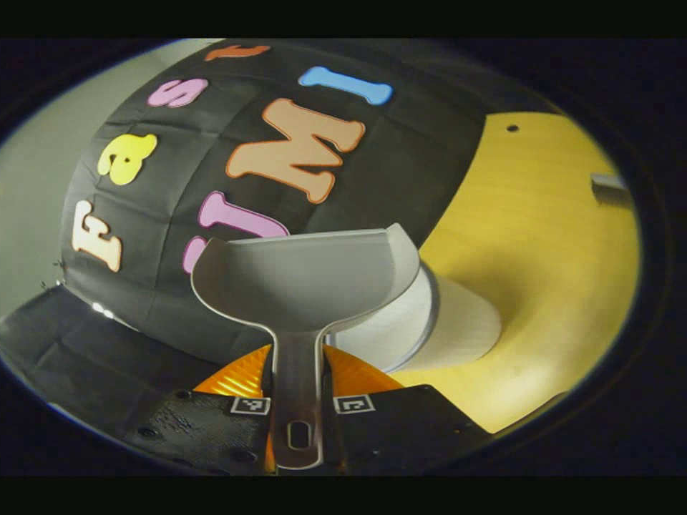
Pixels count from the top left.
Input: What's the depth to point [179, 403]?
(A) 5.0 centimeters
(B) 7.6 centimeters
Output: A
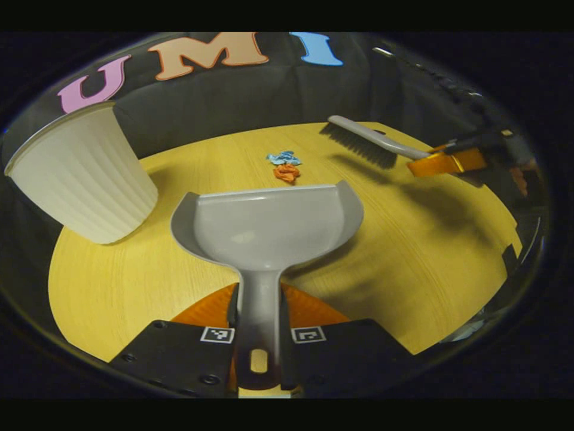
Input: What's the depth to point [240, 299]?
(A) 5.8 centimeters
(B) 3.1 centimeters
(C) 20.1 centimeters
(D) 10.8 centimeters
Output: D
